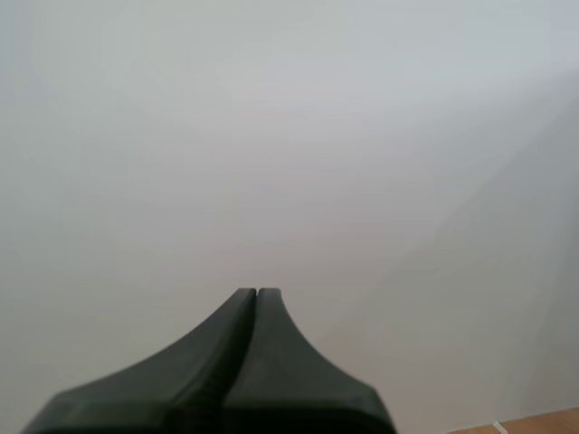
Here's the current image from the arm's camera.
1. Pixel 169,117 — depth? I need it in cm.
Its depth is about 44.0 cm.
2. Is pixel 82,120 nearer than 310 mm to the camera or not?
No.
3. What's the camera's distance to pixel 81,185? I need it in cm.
About 44.0 cm.
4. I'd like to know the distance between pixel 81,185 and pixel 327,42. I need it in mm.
It comes to 365 mm.
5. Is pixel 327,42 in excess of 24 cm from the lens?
Yes.
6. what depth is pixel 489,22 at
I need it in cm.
About 50.4 cm.
